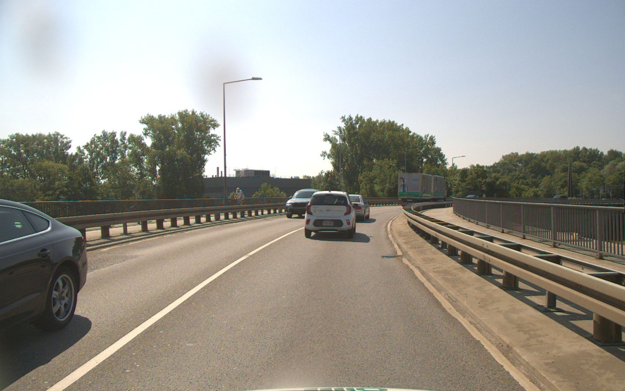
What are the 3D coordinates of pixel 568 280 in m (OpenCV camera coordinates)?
(2.47, 0.83, 5.17)

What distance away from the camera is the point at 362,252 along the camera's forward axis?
1272cm

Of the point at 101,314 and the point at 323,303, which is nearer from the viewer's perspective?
the point at 101,314

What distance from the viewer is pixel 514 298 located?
6.70m

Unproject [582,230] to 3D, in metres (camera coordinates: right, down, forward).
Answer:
(5.70, 0.79, 11.30)

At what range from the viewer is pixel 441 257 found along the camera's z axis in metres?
10.9

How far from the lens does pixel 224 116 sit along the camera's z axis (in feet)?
116

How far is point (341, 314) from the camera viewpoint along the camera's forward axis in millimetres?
6388

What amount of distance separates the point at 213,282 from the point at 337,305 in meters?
2.25

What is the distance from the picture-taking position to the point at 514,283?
24.4 ft

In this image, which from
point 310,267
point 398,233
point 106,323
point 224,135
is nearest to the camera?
point 106,323

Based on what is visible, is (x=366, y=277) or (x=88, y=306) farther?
(x=366, y=277)

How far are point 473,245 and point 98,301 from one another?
5.63m

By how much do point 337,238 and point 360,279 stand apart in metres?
7.79

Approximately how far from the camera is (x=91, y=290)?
242 inches

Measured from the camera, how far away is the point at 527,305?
6288 mm

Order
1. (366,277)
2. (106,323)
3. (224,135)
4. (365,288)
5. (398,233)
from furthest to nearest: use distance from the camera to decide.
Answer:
(224,135) > (398,233) > (366,277) > (365,288) > (106,323)

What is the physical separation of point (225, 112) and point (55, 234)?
30590 millimetres

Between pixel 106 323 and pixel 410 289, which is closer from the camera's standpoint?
pixel 106 323

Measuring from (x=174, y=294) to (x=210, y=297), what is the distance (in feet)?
1.89

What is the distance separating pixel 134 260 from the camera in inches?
425

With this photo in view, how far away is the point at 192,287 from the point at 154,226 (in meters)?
12.7

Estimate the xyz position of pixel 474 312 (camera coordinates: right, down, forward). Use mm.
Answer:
(1907, 1399, 6405)
